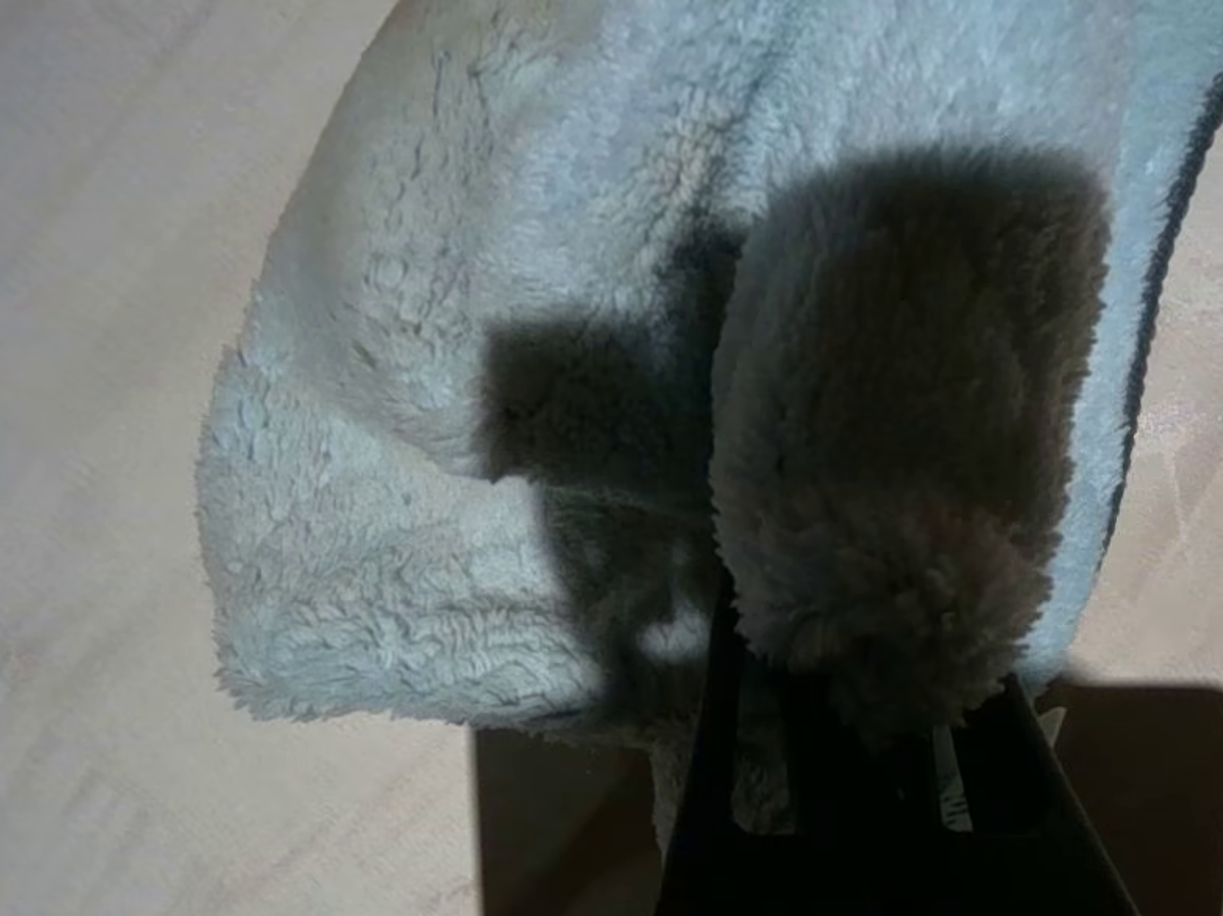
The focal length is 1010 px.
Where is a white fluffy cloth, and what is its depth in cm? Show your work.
Position in the image: (473, 416)
Opposite edges: (221, 371), (1139, 371)
Span in the image = 1139 - 221 = 918 px
True span ≈ 11.9 cm
Distance = focal length * true span / span in the image = 1010 * 11.9 / 918 = 13.1 cm
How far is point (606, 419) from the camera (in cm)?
12.0
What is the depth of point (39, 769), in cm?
15.7
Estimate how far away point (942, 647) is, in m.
0.09
